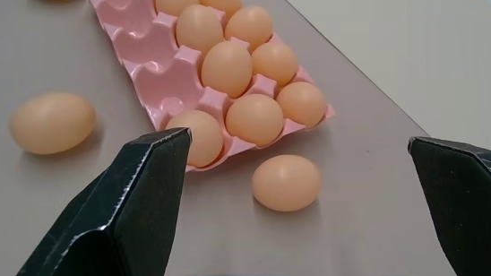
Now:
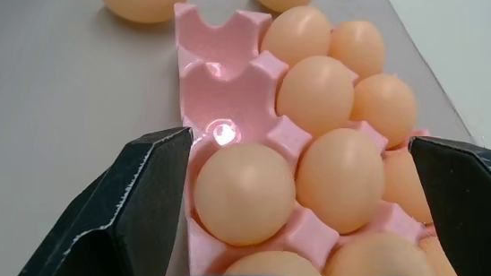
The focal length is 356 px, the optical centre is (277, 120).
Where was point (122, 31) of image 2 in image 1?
[48, 5]
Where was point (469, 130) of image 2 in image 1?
[295, 8]
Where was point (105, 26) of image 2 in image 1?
[36, 4]
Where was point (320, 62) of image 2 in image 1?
out of view
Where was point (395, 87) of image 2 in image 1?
out of view
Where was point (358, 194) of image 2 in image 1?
[206, 34]
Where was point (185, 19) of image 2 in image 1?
out of view
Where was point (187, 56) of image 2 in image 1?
out of view
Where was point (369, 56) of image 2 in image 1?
out of view
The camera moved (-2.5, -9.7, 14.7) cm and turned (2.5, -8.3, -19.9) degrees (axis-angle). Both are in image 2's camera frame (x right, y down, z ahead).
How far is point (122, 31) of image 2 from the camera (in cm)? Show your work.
In image 1: (48, 5)
Lens distortion: small
Corrected for the turn = (48, 5) rotated by (-2.5, 8.3, 19.9) degrees = (161, -28)
Disparity in y = -28 - 31 = -59 px
Pixels from centre = -28 - 120 = -148 px
Depth = (focal length * move down - pixels from centre * move ahead) / disparity = (356 * (-9.7) - (-148) * 14.7) / (-59) = (-3453.2 - (-2175.6)) / (-59) = -1277.6 / (-59) = 21.7 cm
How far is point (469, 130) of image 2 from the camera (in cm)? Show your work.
In image 1: (295, 8)
Lens distortion: small
Corrected for the turn = (295, 8) rotated by (-2.5, 8.3, 19.9) degrees = (381, 44)
Disparity in x = 381 - 469 = -88 px
Pixels from centre = 381 - 277 = 104 px
Depth = (focal length * move right - pixels from centre * move ahead) / disparity = (356 * (-2.5) - 104 * 14.7) / (-88) = (-890 - 1528.8) / (-88) = -2418.8 / (-88) = 27.5 cm
